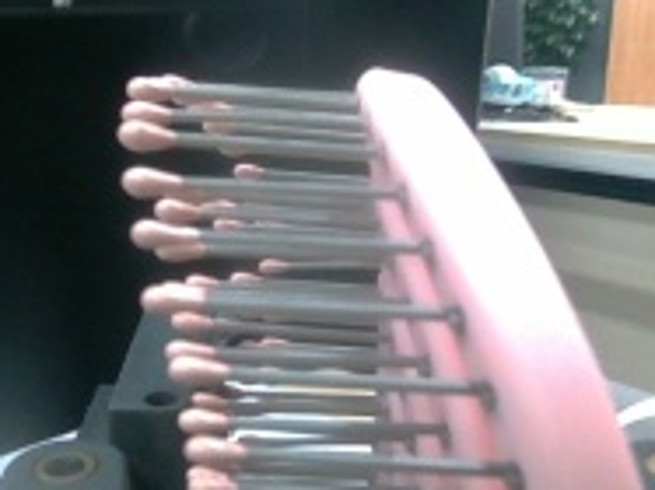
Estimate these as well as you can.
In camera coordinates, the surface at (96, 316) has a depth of 60 in.
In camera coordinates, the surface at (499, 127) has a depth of 68 in.
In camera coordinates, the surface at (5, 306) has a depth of 54 in.
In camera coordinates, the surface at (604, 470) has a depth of 2 in.
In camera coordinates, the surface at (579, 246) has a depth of 64 in.
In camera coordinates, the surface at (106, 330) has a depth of 60 in.
